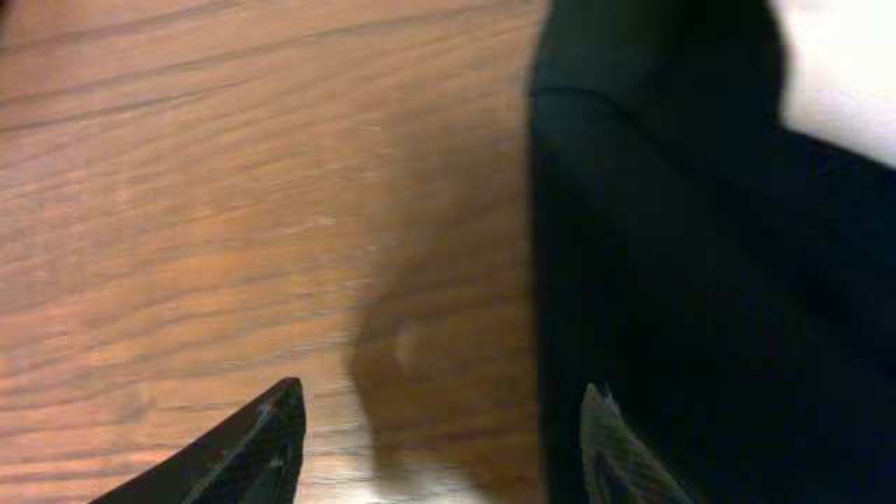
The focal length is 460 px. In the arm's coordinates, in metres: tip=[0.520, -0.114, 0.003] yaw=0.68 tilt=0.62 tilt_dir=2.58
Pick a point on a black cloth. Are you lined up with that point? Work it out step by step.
Black cloth: pixel (672, 252)
Spot straight below the gripper: (454, 406)
Gap right in the image ≈ 0.050 m
Gap up in the image ≈ 0.036 m
Image right, in the arm's axes = (cos(yaw), sin(yaw)) = (cos(0.68), sin(0.68)) = (0.778, 0.629)
Image up, in the arm's axes = (-sin(yaw), cos(yaw)) = (-0.629, 0.778)
Move = gap right × image right + gap up × image up = 0.050 × (0.778, 0.629) + 0.036 × (-0.629, 0.778) = (0.016, 0.059) m
New position = tip + move = (0.520, -0.114) + (0.016, 0.059) = (0.536, -0.055) m
Distance to move = √(0.016² + 0.059²) = 0.061 m
Lined up (within 0.02 m)? 0.061 ≥ 0.02, so no
